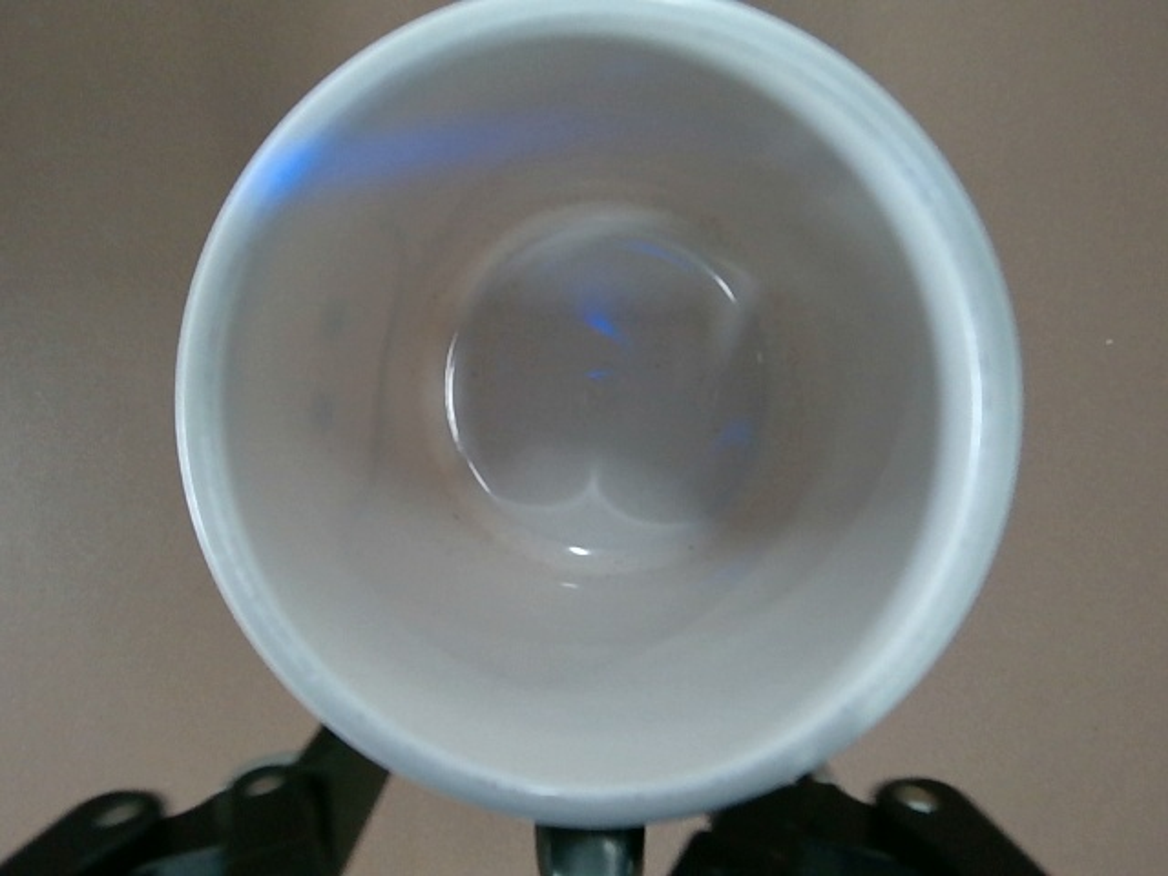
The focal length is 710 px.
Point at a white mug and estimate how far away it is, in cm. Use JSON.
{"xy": [603, 384], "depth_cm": 16.4}
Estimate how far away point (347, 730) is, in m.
0.08
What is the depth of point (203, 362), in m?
0.08
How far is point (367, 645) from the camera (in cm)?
9.1
